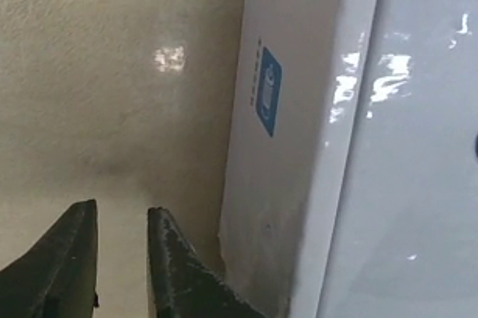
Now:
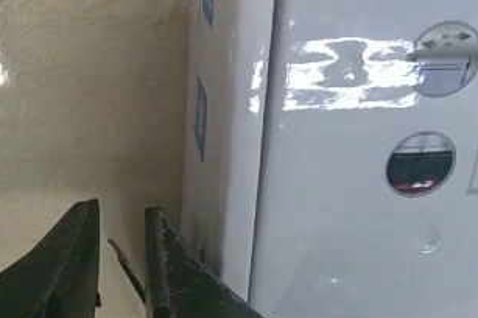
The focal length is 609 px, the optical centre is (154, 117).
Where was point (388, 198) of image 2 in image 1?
[474, 172]
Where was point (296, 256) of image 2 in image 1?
[377, 231]
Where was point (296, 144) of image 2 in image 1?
[390, 113]
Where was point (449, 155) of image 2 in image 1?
out of view
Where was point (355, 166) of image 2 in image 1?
[446, 138]
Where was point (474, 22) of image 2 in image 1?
out of view
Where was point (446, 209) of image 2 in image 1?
out of view
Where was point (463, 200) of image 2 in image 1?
out of view
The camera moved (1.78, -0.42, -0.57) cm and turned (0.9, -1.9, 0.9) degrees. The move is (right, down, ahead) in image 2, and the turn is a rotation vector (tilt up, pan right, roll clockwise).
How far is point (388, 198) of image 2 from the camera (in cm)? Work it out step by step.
Match in image 1: (474, 172)
Lens distortion: small
Corrected for the turn = (474, 172) rotated by (-0.9, 1.9, -0.9) degrees = (502, 177)
Shift in x = 502 − 388 = 114 px
Pixels from centre = 502 − 154 = 348 px
Depth = (focal length × move right − pixels from centre × move ahead) ÷ shift = (609 × 1.78 − 348 × (-0.57)) ÷ 114 = (1084.02 − (-198.36)) ÷ 114 = 1282.38 ÷ 114 = 11.2 cm
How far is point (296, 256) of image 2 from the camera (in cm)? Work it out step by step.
Match in image 1: (377, 231)
Lens distortion: small
Corrected for the turn = (377, 231) rotated by (-0.9, 1.9, -0.9) degrees = (403, 239)
Shift in x = 403 − 296 = 107 px
Pixels from centre = 403 − 154 = 249 px
Depth = (focal length × move right − pixels from centre × move ahead) ÷ shift = (609 × 1.78 − 249 × (-0.57)) ÷ 107 = (1084.02 − (-141.93)) ÷ 107 = 1225.95 ÷ 107 = 11.5 cm
